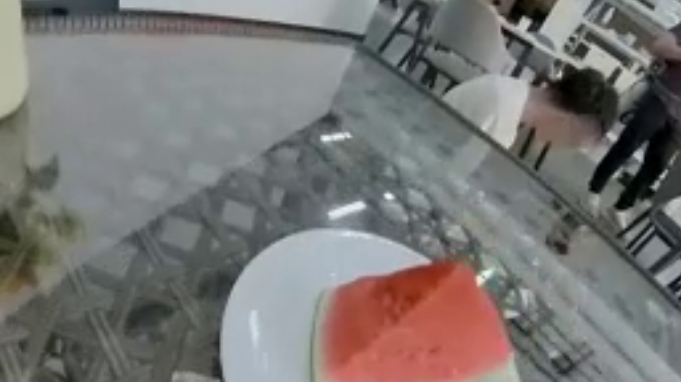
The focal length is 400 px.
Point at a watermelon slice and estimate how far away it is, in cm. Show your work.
Location: (417, 332)
Edge pixels: (313, 358), (496, 314)
Size in pixels = √((496 - 313)² + (358 - 314)²) = 188 px
Real size ≈ 7.8 cm
Depth = focal length · real size / size in pixels = 400 · 7.8 / 188 = 16.6 cm
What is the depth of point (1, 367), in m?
0.122
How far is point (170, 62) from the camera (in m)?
0.341
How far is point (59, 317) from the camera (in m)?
0.147
